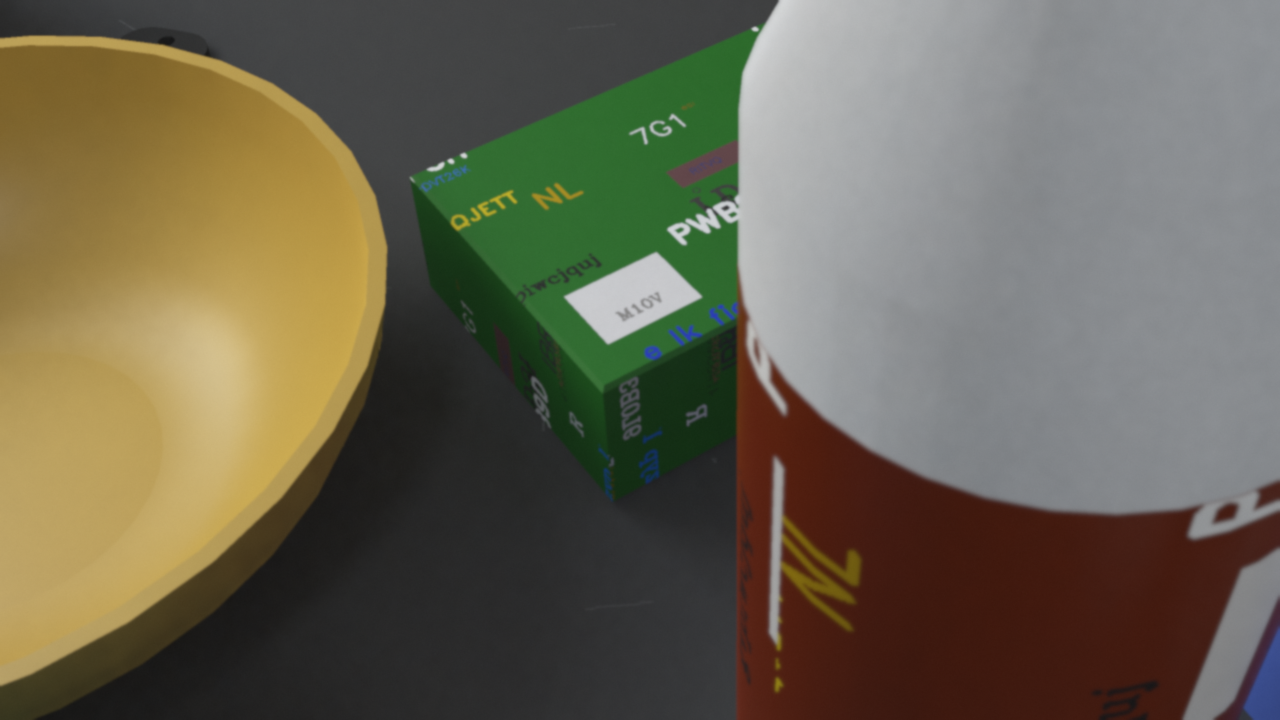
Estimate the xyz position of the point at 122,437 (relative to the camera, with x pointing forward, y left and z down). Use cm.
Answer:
(28.2, 9.2, 1.4)

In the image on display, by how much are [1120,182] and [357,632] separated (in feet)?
0.575

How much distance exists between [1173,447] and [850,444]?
0.088ft

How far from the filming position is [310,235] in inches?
11.22

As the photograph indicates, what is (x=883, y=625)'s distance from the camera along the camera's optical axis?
0.490ft

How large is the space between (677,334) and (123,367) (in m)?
0.108

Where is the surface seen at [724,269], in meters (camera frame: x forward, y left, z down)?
(0.269, -0.014, -0.015)

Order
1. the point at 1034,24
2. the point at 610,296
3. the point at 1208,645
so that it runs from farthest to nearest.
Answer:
the point at 610,296
the point at 1208,645
the point at 1034,24

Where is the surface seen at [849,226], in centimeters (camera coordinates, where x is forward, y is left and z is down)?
(12.2, -1.6, -1.0)

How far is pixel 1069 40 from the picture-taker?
0.354 feet

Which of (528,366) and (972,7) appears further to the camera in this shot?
(528,366)

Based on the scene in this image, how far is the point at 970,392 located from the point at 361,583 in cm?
16.2

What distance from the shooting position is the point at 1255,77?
0.353 feet

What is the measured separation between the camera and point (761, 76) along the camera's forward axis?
133 millimetres

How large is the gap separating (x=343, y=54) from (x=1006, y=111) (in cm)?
27.7

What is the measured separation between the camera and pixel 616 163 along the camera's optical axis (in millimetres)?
289

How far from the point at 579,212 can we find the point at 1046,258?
0.566 ft

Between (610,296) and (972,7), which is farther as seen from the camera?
(610,296)

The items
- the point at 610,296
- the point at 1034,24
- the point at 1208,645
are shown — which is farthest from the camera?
the point at 610,296

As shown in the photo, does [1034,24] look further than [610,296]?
No

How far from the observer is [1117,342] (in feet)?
0.376

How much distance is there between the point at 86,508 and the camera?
27.1 centimetres

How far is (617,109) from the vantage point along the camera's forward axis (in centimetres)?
30.0
